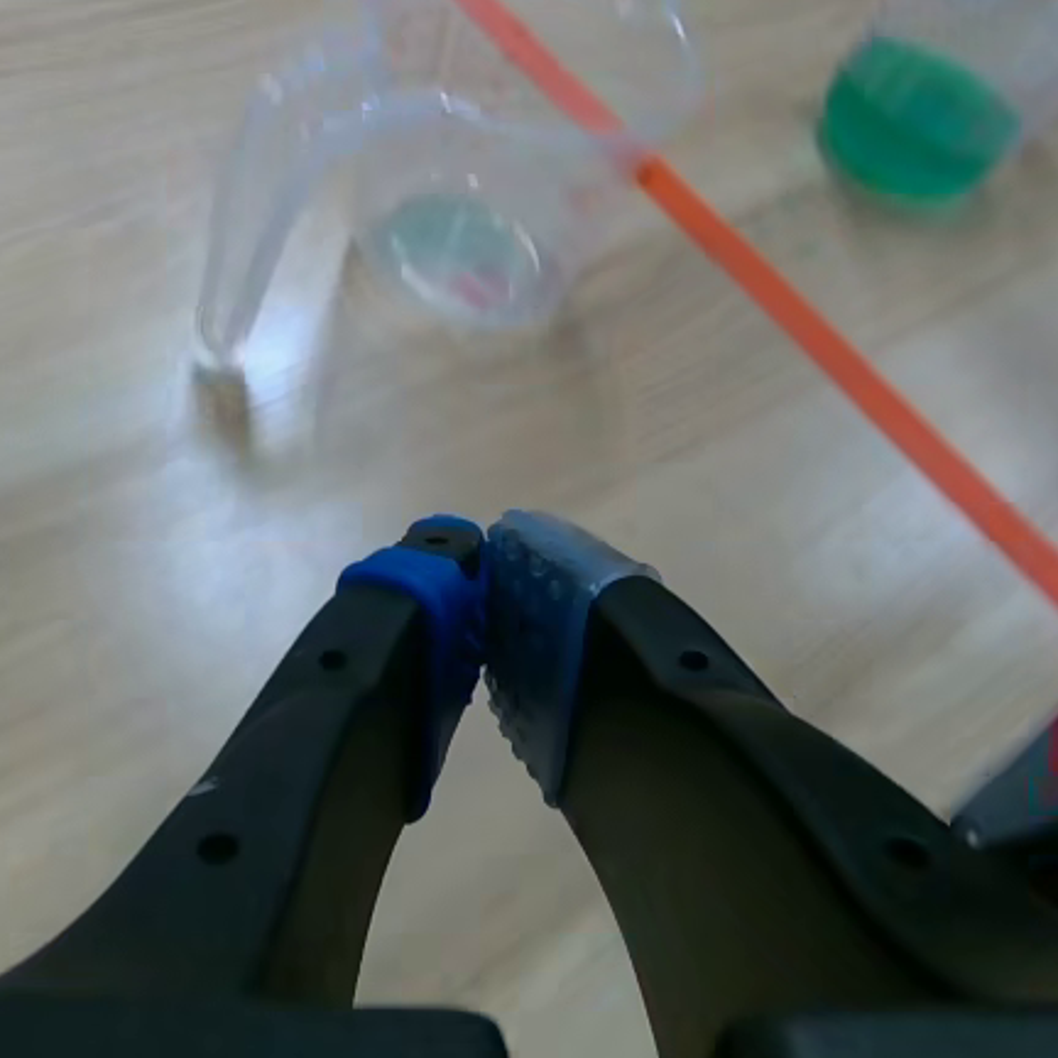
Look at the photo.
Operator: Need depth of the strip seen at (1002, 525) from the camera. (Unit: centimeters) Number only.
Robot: 30.9
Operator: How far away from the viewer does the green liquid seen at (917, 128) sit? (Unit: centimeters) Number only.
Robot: 36.7
